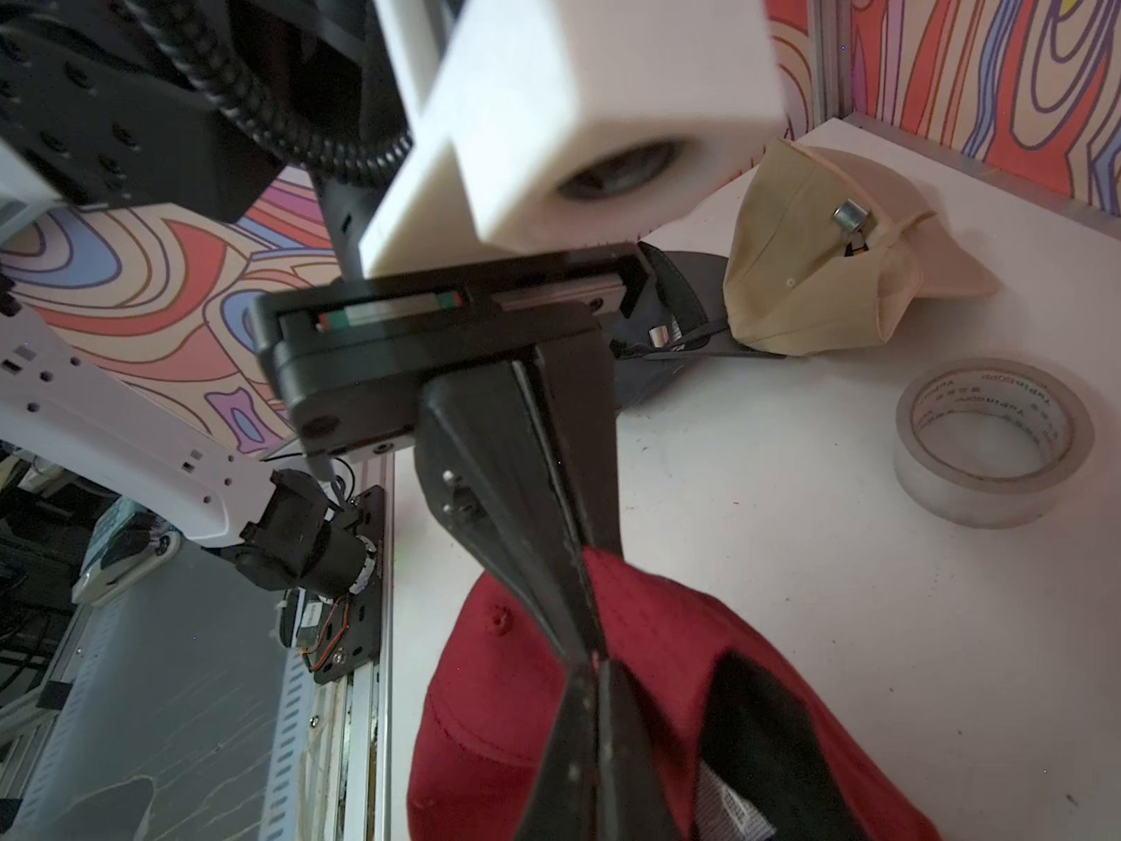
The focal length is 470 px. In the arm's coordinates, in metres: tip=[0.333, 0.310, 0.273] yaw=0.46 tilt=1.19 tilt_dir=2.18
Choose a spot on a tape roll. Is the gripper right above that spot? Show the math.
Tape roll: at (993, 443)
Going straight down, the gripper lands at: (756, 794)
Error right in the picture: about 0.203 m
Error up in the picture: about 0.183 m
Picture right, in the arm's axes = (cos(yaw), sin(yaw)) = (cos(0.46), sin(0.46)) = (0.896, 0.444)
Picture up, in the arm's axes = (-sin(yaw), cos(yaw)) = (-0.444, 0.896)
Move = error right * picture right + error up * picture up = 0.203 * (0.896, 0.444) + 0.183 * (-0.444, 0.896) = (0.101, 0.254) m
Goal = tip + move = (0.333, 0.310) + (0.101, 0.254) = (0.434, 0.564) m
Distance to move = sqrt(0.101^2 + 0.254^2) = 0.273 m
Lined up (within 0.02 m)? 0.273 >= 0.02, so no
